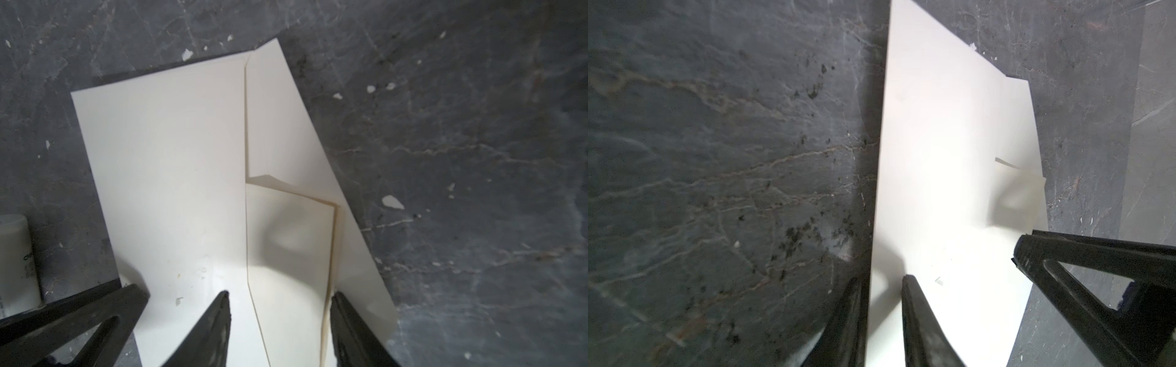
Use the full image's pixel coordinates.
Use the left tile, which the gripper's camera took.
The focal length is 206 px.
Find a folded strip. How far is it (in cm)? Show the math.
Position in the image: (286, 238)
Endpoints: (247, 275), (329, 275)
Size in pixels = 329 - 247 = 82 px
Actual size ≈ 4.5 cm
Depth = focal length * actual size / size in pixels = 206 * 4.5 / 82 = 11.3 cm
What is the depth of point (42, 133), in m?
0.15
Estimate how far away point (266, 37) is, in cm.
9.4
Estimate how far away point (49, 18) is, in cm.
13.1
